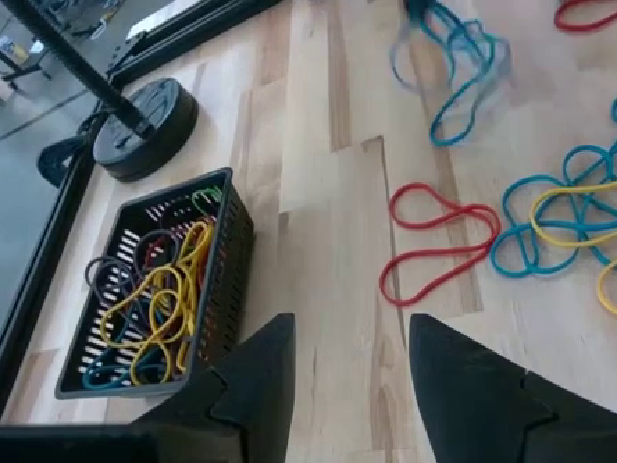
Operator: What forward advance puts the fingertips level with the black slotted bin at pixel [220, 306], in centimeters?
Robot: 15.7 cm along the approach axis.
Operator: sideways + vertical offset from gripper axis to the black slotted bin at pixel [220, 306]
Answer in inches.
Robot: The gripper should go 2.7 in to the left and 2.8 in down.
